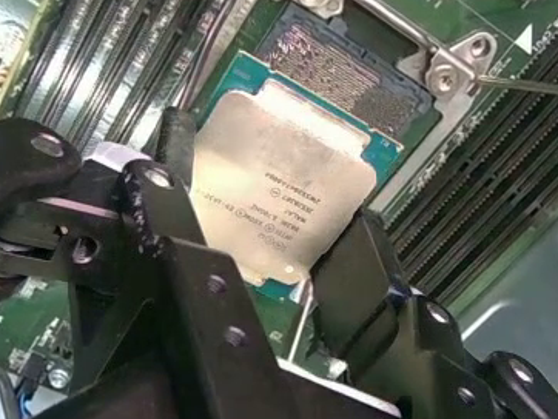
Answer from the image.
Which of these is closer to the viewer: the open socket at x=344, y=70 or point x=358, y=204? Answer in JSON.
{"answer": "point x=358, y=204"}
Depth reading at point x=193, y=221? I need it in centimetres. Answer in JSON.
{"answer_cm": 10.2}
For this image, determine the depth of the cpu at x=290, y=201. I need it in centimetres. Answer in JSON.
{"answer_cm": 14.5}
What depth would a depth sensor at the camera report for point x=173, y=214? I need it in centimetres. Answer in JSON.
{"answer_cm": 10.1}
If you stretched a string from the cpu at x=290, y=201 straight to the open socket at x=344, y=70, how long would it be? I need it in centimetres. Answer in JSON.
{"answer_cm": 5.3}
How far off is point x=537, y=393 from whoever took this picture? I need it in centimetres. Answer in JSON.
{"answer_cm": 11.2}
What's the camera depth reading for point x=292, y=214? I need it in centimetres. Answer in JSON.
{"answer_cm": 14.7}
